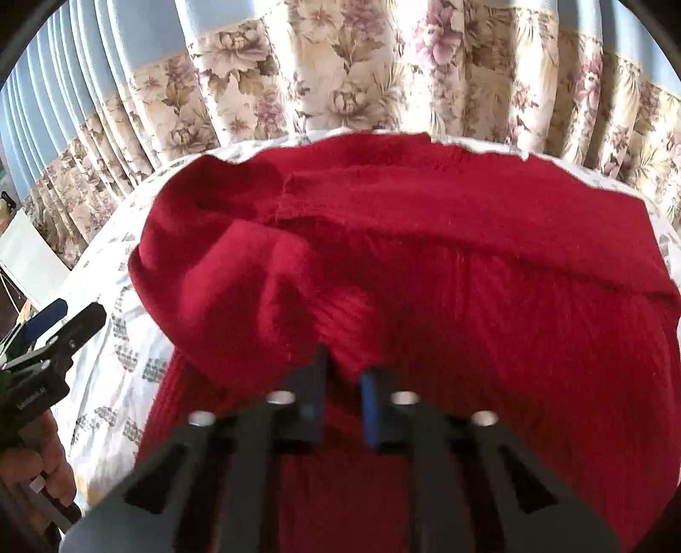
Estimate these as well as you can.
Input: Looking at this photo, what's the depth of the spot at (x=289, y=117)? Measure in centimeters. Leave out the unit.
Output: 50.7
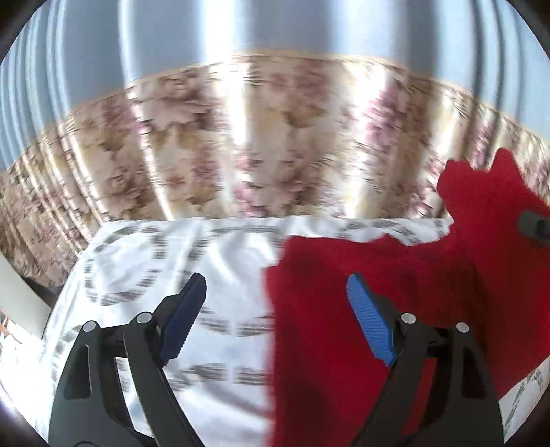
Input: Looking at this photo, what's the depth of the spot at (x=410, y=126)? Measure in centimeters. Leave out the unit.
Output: 40.0
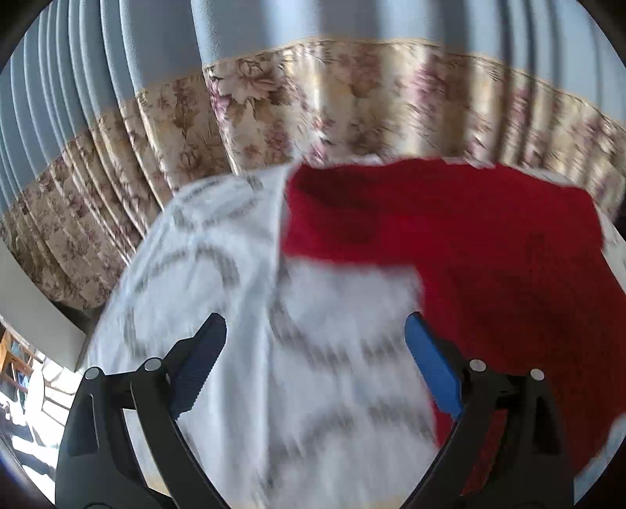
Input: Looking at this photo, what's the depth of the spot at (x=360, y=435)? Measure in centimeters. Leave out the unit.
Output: 13.4
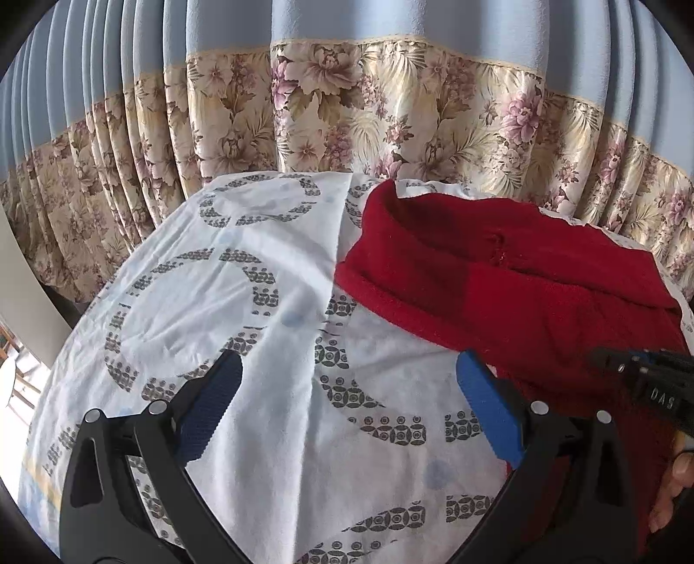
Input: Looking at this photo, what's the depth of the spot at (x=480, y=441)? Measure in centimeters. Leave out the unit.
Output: 12.3
